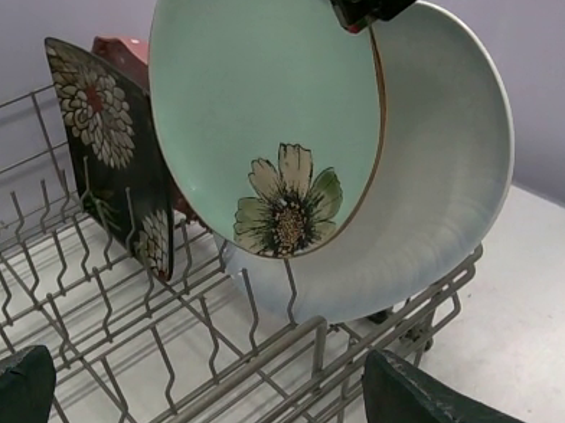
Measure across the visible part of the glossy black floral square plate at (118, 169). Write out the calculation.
Real size: about 19.8 cm
Edges: (91, 53), (140, 260)
Size in the image = sqrt((140 - 91)^2 + (260 - 53)^2) = 213 px
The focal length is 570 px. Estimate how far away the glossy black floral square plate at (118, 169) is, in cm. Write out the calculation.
Depth = focal length * real size / size in the image = 570 * 19.8 / 213 = 53.0 cm
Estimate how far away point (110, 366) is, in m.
0.530
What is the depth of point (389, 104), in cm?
36.7
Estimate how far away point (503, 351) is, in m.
0.514
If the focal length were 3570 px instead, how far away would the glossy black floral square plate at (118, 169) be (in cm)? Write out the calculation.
Depth = focal length * real size / size in the image = 3570 * 19.8 / 213 = 331.9 cm
